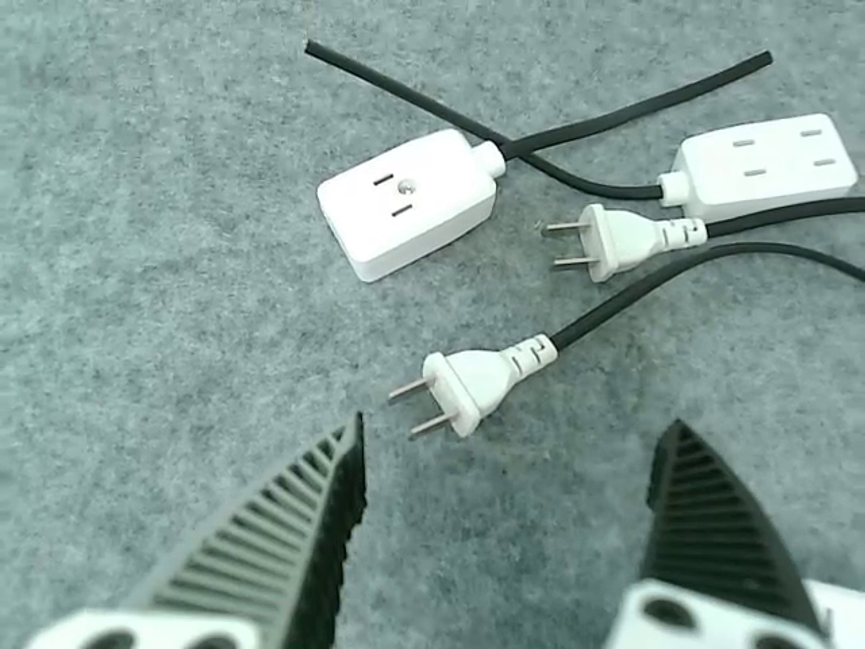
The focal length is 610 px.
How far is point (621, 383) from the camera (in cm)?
16.8
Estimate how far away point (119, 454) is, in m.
0.150
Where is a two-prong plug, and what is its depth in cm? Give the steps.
Location: (469, 381)
Edge pixels: (451, 355), (497, 406)
Apparent size = sqrt((497 - 451)**2 + (406 - 355)**2) = 69 px
Physical size ~ 1.7 cm
Distance = focal length * physical size / apparent size = 610 * 1.7 / 69 = 15.0 cm
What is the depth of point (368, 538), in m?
0.149
